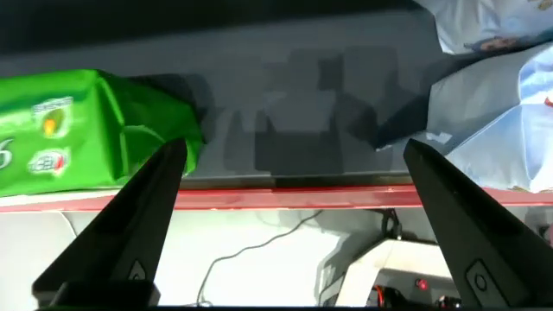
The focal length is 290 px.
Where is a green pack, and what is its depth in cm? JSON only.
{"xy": [78, 130], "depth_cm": 14.6}
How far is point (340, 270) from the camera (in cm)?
111.0
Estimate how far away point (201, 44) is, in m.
0.252
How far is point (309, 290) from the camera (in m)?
1.134
